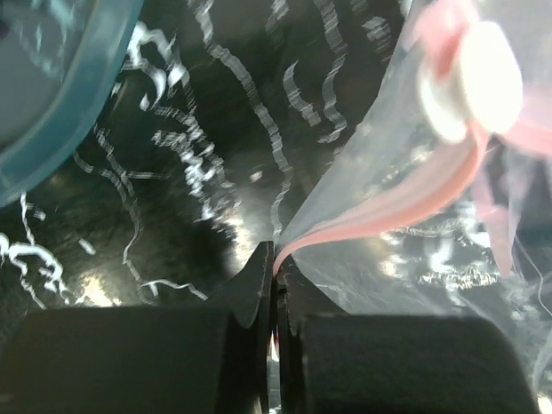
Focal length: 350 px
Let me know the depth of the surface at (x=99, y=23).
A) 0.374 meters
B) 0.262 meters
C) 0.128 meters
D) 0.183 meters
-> D
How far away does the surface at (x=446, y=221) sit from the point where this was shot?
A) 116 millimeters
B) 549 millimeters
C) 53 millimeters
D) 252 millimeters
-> D
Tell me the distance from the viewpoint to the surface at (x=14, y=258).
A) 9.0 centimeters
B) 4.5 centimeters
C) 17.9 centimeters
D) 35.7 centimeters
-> C
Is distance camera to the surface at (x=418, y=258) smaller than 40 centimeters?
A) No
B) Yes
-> B
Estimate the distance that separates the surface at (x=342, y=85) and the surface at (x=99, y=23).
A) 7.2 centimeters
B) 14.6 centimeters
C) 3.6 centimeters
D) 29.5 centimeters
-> B
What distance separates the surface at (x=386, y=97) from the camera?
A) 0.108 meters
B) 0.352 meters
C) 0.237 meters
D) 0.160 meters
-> C
